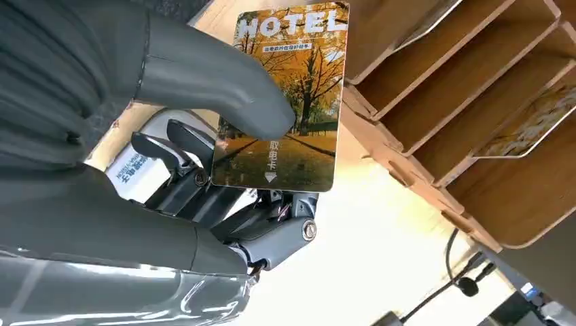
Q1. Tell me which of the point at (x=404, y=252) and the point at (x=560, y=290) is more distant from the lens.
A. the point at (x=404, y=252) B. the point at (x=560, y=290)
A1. A

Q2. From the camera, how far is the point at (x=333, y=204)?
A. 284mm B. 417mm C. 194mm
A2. A

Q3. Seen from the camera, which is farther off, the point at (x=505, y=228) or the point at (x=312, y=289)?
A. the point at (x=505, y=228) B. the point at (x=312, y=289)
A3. B

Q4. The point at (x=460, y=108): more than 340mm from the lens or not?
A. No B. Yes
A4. A

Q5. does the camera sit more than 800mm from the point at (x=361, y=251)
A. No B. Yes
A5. A

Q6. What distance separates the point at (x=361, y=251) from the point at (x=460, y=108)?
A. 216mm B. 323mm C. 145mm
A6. A

